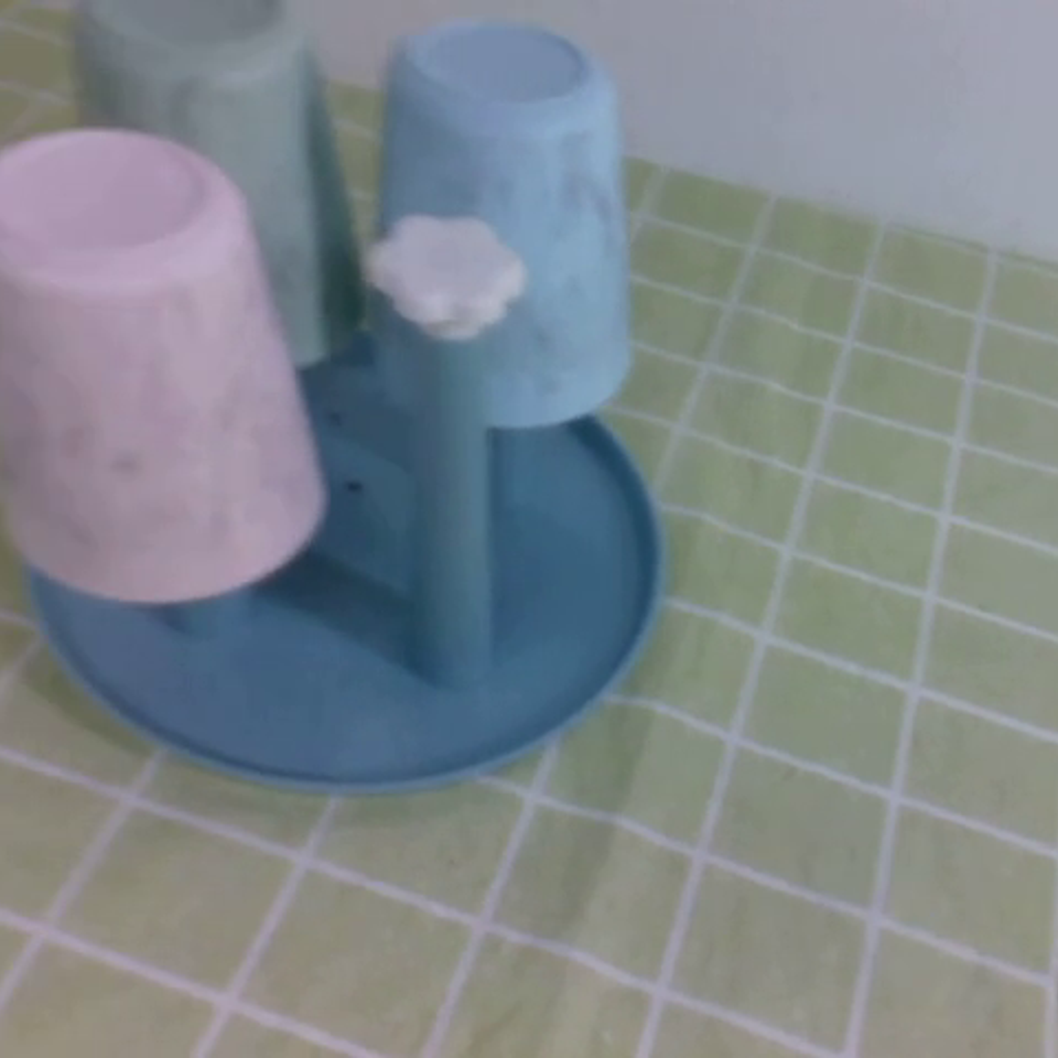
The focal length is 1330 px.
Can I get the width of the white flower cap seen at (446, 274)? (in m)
0.032

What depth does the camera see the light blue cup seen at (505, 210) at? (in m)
0.329

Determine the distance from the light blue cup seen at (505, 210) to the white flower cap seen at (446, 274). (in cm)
5.3

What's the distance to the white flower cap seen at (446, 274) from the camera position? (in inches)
11.1

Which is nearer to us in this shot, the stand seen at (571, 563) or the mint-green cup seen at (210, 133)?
mint-green cup

